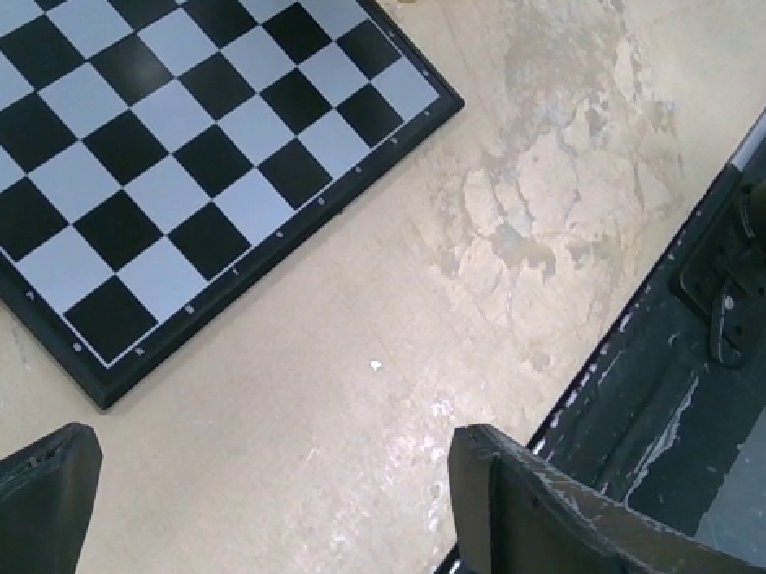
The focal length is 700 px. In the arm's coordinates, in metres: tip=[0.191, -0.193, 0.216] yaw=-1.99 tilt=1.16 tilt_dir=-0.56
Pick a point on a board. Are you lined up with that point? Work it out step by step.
Board: at (134, 91)
Going straight down, the gripper lands at: (173, 498)
Offset right in the image ≈ -0.036 m
Offset up in the image ≈ 0.201 m
Image right, in the arm's axes = (cos(yaw), sin(yaw)) = (cos(-1.99), sin(-1.99)) = (-0.407, -0.913)
Image up, in the arm's axes = (-sin(yaw), cos(yaw)) = (0.913, -0.407)
Move = offset right · image right + offset up · image up = -0.036 · (-0.407, -0.913) + 0.201 · (0.913, -0.407) = (0.198, -0.049) m
New position = tip + move = (0.191, -0.193) + (0.198, -0.049) = (0.389, -0.242) m
Length of the move = √(0.198² + (-0.049)²) = 0.204 m
Lined up (within 0.02 m)? 0.204 ≥ 0.02, so no
